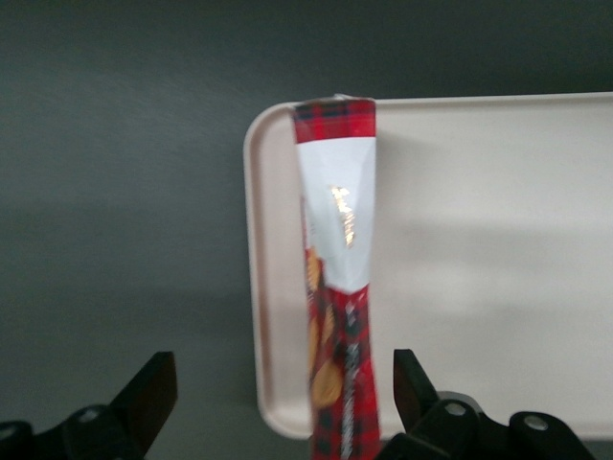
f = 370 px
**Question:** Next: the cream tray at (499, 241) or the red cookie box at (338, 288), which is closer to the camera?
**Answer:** red cookie box

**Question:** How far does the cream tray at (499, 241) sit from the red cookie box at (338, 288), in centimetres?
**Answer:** 20

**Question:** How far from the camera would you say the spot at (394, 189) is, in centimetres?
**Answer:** 28

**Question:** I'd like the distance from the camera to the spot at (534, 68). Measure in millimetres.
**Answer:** 260

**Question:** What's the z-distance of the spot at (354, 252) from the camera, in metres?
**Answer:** 0.14

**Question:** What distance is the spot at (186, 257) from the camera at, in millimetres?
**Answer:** 293

